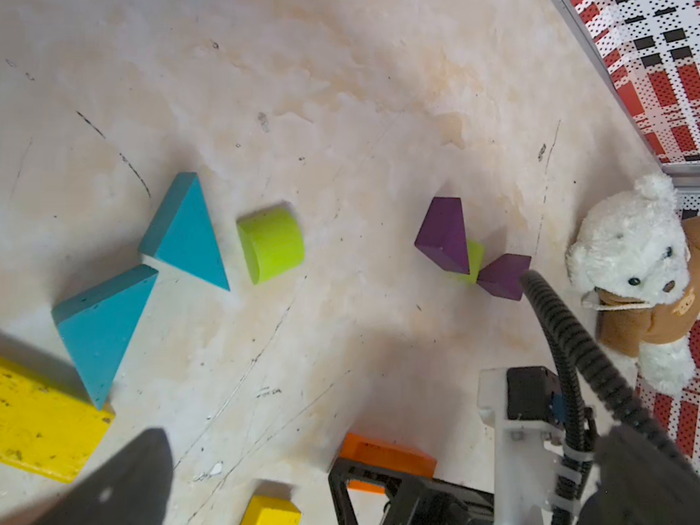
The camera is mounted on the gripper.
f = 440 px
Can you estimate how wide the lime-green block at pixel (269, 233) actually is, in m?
0.033 m
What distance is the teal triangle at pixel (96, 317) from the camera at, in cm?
18.3 cm
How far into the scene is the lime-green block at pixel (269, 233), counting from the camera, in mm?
249 mm
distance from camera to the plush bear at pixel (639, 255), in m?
0.464 m
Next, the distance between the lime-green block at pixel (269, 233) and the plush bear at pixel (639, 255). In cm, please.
40.0 cm
